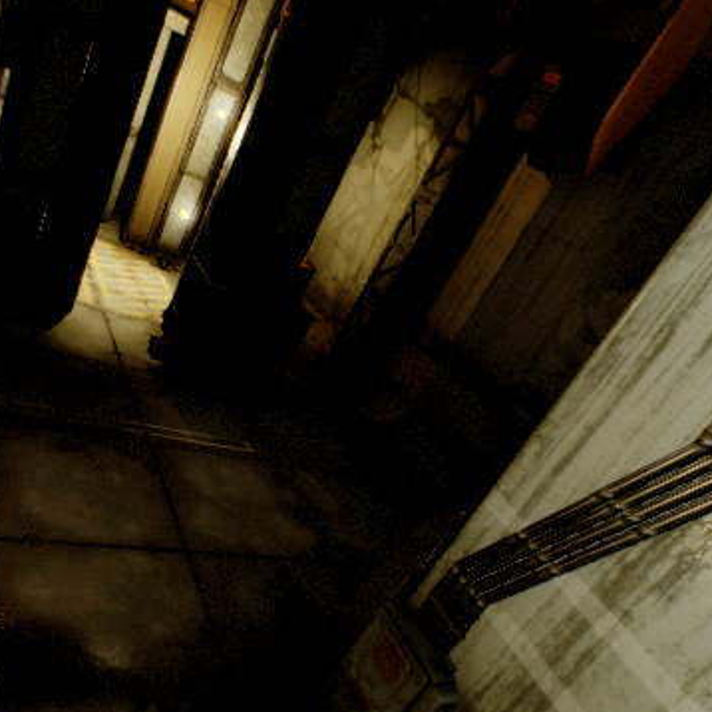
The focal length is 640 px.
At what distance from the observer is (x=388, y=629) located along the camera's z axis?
144 inches

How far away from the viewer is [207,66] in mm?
10700

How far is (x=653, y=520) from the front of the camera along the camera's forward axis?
290 centimetres

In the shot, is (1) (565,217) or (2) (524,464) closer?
(2) (524,464)

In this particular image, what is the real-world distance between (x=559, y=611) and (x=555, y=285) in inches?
214

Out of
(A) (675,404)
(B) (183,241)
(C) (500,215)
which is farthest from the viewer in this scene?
(B) (183,241)

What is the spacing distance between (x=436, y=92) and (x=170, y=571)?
341 inches

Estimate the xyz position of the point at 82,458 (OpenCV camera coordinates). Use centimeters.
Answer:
(-242, 91, 527)

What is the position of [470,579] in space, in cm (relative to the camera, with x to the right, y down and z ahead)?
(62, 126, 353)

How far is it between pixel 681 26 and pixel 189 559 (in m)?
5.25

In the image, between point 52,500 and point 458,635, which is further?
point 52,500

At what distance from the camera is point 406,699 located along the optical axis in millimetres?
3423

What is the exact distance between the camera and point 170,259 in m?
11.6

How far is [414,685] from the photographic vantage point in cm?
341

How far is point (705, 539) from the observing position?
2757 millimetres

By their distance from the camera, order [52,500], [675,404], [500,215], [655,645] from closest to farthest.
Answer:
[655,645] → [675,404] → [52,500] → [500,215]

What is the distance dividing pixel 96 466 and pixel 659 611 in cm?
435

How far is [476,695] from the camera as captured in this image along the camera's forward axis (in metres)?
3.33

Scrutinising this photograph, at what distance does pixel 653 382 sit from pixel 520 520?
3.07 feet

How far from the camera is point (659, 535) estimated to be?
2893 millimetres

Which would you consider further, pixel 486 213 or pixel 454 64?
pixel 454 64

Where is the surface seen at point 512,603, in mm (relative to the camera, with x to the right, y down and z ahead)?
(802, 1313, 3327)

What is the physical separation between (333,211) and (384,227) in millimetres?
1706
